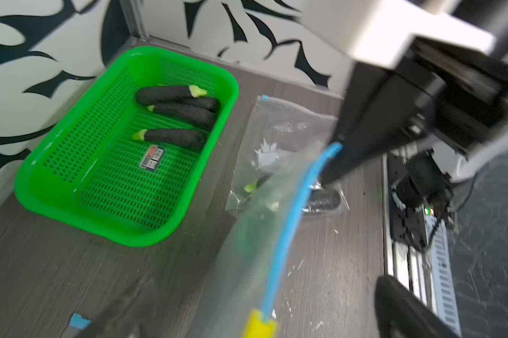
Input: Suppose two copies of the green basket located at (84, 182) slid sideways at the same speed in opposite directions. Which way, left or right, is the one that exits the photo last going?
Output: Right.
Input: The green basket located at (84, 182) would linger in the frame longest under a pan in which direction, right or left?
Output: Left.
